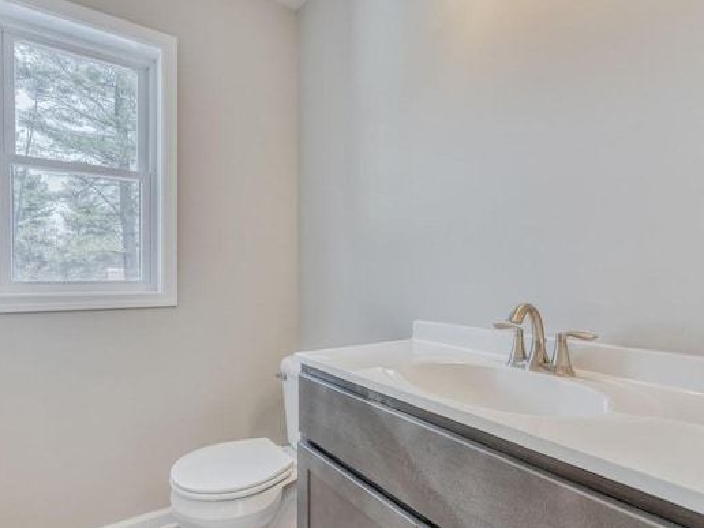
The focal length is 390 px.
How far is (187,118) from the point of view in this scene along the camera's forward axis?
1.77m

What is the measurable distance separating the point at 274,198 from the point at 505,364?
141 cm

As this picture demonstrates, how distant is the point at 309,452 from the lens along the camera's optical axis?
1040mm

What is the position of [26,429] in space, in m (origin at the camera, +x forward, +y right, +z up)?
(1.42, -1.24, -0.63)

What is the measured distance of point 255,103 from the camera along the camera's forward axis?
196 cm

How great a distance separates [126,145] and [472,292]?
1599 mm

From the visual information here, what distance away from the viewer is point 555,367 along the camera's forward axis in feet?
3.08

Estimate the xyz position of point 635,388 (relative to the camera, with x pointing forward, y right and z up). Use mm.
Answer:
(850, 593, -262)

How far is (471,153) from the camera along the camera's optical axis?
125cm

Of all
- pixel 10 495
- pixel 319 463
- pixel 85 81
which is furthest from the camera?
pixel 85 81

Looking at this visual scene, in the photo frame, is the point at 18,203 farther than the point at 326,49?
No

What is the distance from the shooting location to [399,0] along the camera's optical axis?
1.49m

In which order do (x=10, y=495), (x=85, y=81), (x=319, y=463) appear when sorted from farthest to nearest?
1. (x=85, y=81)
2. (x=10, y=495)
3. (x=319, y=463)

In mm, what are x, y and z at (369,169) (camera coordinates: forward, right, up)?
(1616, 66, 385)

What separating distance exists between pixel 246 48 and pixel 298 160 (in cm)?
59

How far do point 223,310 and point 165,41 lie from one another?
1.23 metres

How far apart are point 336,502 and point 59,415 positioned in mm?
1240

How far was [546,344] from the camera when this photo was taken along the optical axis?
103cm

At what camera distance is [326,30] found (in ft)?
6.13

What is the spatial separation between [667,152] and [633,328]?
0.39 meters

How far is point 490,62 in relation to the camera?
1.20 meters

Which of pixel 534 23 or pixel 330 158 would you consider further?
pixel 330 158

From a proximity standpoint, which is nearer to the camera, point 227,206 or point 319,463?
point 319,463
